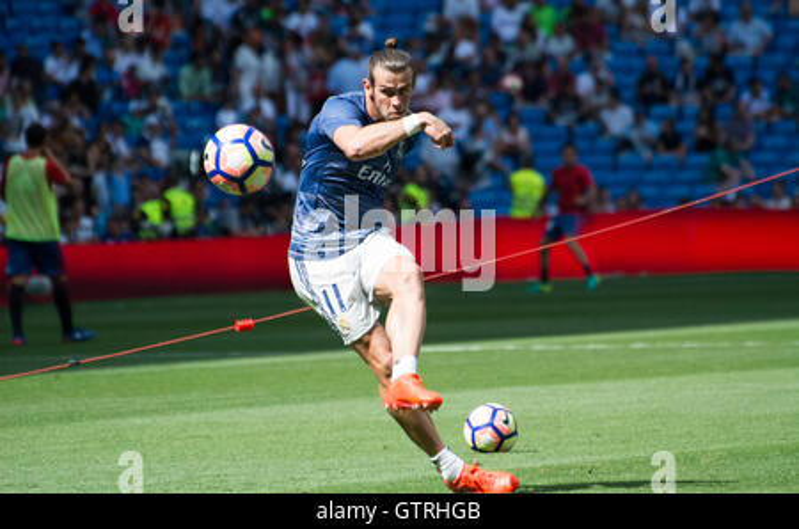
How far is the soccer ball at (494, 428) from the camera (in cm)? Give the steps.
Edges: (463, 428), (518, 428)
True size ≈ 32.3 cm
Size in pixels = 518 − 463 = 55 px
Focal length ≈ 1430 px
Depth = focal length × true size / size in pixels = 1430 × 32.3 / 55 = 839.8 cm
